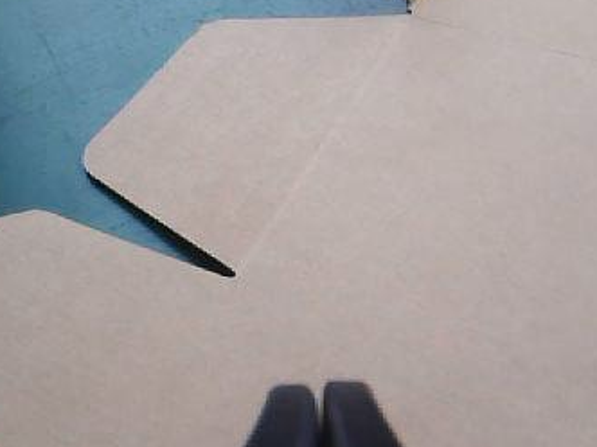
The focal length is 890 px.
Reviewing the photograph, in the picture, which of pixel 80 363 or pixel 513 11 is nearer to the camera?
pixel 80 363

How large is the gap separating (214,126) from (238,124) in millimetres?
10

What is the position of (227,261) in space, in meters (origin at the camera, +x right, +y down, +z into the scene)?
(-0.027, 0.014, 0.333)

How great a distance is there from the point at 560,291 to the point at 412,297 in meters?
0.05

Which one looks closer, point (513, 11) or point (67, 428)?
point (67, 428)

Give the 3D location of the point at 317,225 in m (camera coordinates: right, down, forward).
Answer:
(0.007, 0.001, 0.342)

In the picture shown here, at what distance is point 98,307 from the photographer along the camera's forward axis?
0.32 meters

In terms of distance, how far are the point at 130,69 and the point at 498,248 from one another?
19.4 cm

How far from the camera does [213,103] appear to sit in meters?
0.40

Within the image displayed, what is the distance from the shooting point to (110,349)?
1.011ft

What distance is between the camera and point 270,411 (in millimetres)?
107

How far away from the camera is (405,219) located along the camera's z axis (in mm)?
342

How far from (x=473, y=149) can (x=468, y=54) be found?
65 millimetres

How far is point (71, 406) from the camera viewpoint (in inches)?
11.53

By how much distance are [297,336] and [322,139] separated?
0.10 m

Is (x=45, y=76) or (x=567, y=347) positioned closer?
(x=567, y=347)

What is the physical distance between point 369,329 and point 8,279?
13.5 centimetres

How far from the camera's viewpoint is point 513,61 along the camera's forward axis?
0.41 meters

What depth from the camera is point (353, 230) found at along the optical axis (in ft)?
1.11

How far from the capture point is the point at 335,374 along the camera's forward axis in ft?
0.97

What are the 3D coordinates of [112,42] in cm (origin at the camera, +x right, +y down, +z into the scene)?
(-9.0, -8.8, 43.1)
